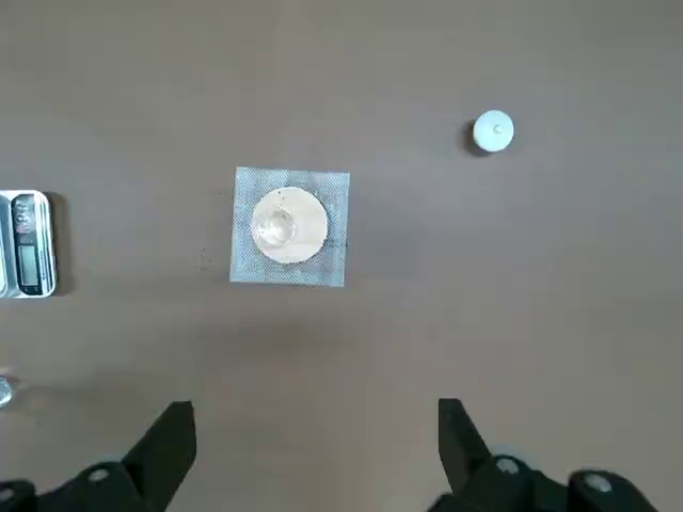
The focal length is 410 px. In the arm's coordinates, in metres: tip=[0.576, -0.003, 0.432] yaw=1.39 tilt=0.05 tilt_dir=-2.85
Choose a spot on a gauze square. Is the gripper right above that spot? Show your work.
Gauze square: pixel (329, 267)
Going straight down, the gripper lands at: (342, 287)
Offset right in the image ≈ -0.014 m
Offset up in the image ≈ 0.023 m
Image right, in the arm's axes = (cos(yaw), sin(yaw)) = (cos(1.39), sin(1.39)) = (0.180, 0.984)
Image up, in the arm's axes = (-sin(yaw), cos(yaw)) = (-0.984, 0.180)
Move = offset right · image right + offset up · image up = -0.014 · (0.180, 0.984) + 0.023 · (-0.984, 0.180) = (-0.025, -0.010) m
New position = tip + move = (0.576, -0.003) + (-0.025, -0.010) = (0.551, -0.013) m
Distance to move = √((-0.025)² + (-0.010)²) = 0.027 m
Lined up (within 0.02 m)? 0.027 ≥ 0.02, so no
